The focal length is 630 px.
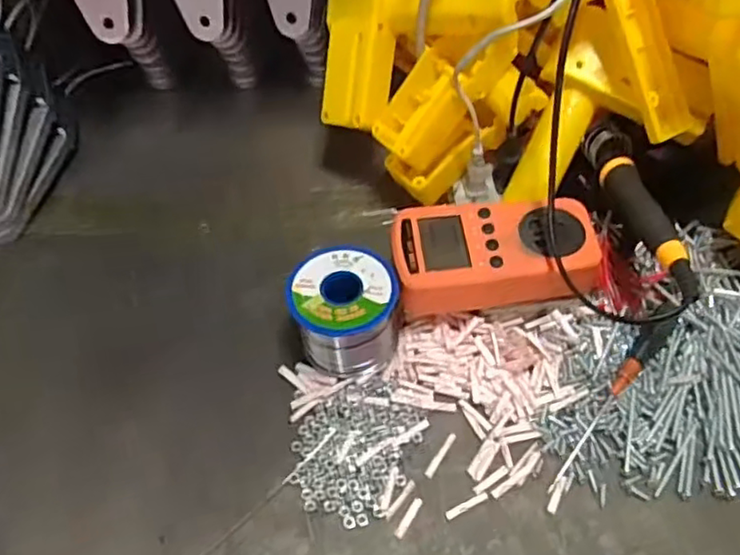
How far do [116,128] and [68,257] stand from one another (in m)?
0.143

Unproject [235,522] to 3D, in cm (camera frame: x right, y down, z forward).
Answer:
(-7.7, 14.2, 36.1)

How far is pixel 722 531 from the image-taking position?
0.339 meters

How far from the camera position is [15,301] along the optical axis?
18.52 inches

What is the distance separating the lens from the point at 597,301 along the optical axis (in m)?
0.420

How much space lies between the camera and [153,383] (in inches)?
16.87

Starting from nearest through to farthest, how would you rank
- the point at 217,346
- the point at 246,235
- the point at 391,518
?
the point at 391,518 < the point at 217,346 < the point at 246,235

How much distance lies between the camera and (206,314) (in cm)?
45.7

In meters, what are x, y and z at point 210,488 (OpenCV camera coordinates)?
(-0.094, 0.126, 0.377)

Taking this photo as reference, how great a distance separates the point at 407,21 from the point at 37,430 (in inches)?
14.38

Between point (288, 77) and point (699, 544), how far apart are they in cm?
51.5

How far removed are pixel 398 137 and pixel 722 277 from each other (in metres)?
0.254

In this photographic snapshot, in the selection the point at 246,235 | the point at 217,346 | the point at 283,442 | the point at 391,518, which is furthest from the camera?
the point at 246,235

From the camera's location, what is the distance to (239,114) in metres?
0.602

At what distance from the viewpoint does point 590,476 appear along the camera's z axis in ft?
1.185

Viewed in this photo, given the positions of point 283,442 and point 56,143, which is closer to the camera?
point 283,442

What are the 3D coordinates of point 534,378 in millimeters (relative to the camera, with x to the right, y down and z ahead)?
(106, 65, 394)

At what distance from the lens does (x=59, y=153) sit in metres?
0.539

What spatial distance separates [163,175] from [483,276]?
0.296 metres

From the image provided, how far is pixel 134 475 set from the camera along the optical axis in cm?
38.6

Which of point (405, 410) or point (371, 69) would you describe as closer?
point (405, 410)

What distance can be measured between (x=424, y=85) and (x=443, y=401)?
0.753 feet

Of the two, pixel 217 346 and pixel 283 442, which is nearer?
pixel 283 442
